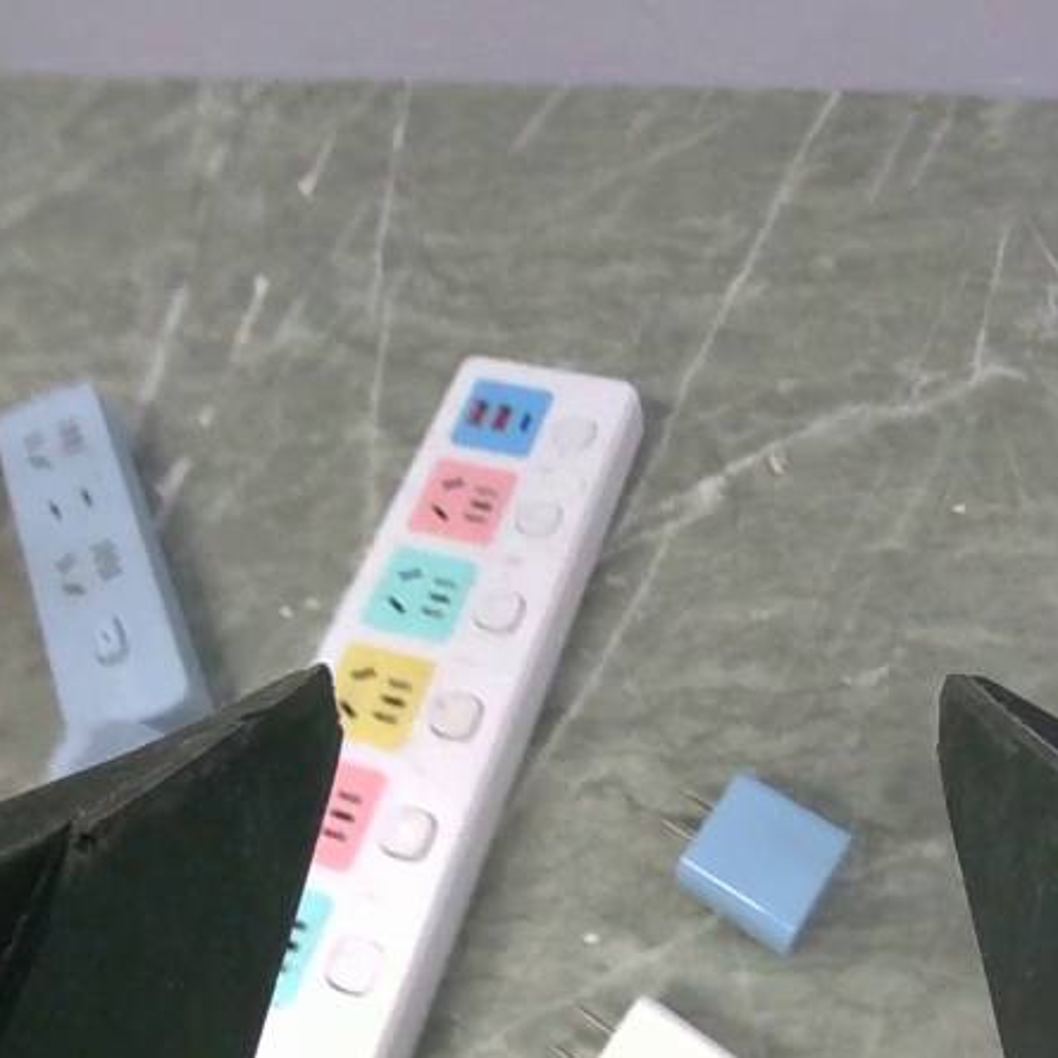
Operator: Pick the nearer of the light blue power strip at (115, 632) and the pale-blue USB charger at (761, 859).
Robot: The pale-blue USB charger
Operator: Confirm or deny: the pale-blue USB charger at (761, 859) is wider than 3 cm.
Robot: Yep
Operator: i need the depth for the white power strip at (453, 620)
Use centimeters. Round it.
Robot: 37 cm
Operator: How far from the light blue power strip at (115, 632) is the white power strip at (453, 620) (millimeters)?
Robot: 127 mm
